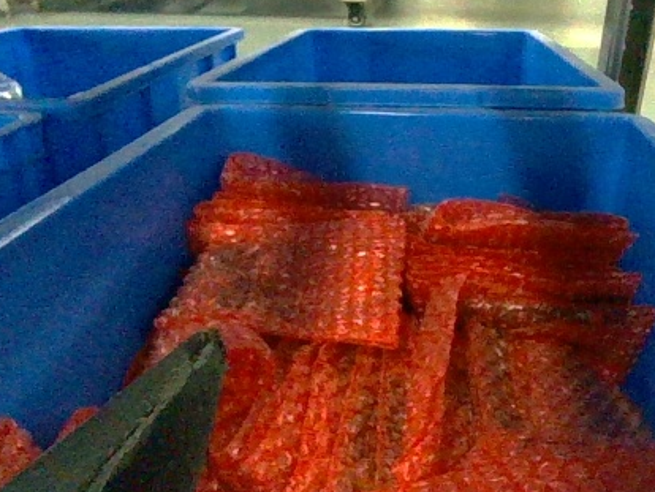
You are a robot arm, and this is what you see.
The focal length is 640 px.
Aligning the TCP with the large blue bin located at x=29, y=320 requires a shift to the left.
